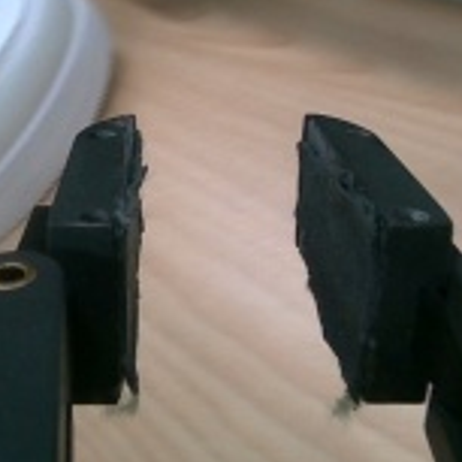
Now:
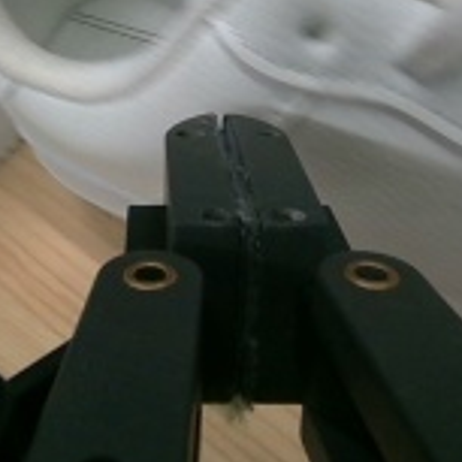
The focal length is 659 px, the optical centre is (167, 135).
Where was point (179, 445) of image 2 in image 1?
on the gripper
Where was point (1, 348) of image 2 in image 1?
out of view
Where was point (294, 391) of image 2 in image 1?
on the gripper
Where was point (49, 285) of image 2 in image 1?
hidden
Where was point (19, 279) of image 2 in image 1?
out of view
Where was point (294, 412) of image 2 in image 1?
out of view
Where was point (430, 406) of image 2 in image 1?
on the gripper
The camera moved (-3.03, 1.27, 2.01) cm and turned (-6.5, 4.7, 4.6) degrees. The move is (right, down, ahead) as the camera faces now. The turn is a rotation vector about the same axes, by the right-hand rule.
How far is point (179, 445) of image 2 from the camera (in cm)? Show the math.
In image 1: it moves with the camera, so can't triangulate
Estimated depth: about 4.9 cm
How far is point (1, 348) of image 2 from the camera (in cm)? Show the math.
In image 1: out of view, so can't triangulate
Estimated depth: about 21.1 cm
